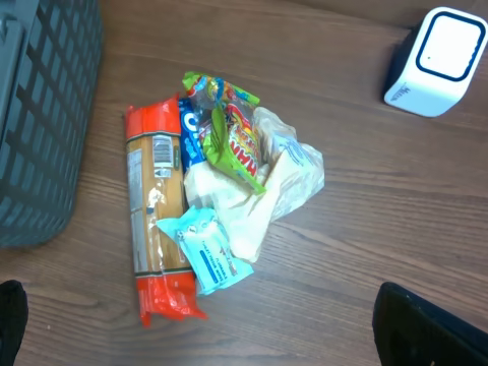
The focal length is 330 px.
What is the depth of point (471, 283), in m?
0.447
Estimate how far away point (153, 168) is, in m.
0.428
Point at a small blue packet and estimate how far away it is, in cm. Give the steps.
Pixel: (196, 230)
Opposite edges: (185, 214), (228, 286)
Apparent span = √((228 - 185)² + (286 - 214)²) = 84 px
Physical span ≈ 10.4 cm
Distance = focal length × physical span / apparent span = 330 × 10.4 / 84 = 40.9 cm
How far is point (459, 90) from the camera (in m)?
0.451
